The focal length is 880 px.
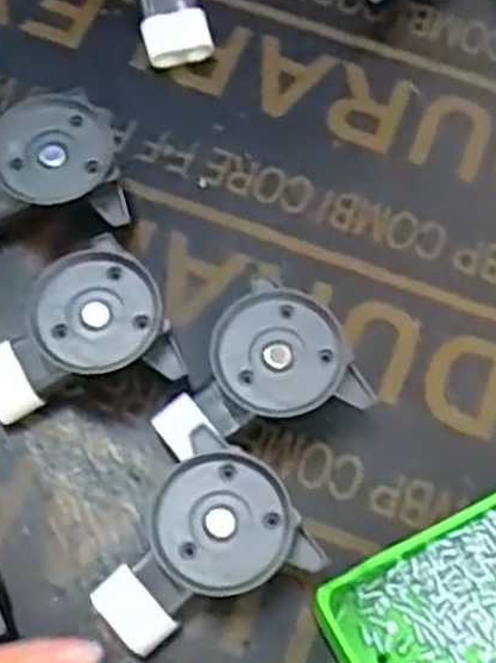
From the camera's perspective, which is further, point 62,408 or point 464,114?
point 464,114

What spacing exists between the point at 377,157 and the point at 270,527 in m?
0.159

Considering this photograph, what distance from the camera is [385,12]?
14.67 inches

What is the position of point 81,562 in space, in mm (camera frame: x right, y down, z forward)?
(-54, 75, 282)

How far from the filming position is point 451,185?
1.132ft

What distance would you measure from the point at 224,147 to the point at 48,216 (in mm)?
78

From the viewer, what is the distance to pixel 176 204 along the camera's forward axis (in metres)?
0.336

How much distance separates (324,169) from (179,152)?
57 mm

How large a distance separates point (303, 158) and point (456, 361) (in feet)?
0.325

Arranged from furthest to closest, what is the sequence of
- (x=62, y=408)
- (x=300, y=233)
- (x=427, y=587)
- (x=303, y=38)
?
(x=303, y=38) → (x=300, y=233) → (x=62, y=408) → (x=427, y=587)

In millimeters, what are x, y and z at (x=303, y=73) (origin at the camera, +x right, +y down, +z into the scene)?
(23, -103, 363)

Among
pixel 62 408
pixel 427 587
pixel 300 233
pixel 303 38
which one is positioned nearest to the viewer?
pixel 427 587

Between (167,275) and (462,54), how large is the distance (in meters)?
0.158

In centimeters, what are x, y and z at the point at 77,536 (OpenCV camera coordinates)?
(-5.6, 6.7, 28.5)

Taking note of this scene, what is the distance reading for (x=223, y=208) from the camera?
0.339 m

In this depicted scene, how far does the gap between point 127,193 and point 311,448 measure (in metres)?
0.116

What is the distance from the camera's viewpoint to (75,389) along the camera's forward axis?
0.305 meters

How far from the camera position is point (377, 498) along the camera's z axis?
0.294m

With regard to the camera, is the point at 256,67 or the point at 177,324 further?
the point at 256,67

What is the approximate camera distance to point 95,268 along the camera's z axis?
0.293m

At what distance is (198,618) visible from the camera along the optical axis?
0.923 feet

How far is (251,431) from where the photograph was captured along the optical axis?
30.0 centimetres
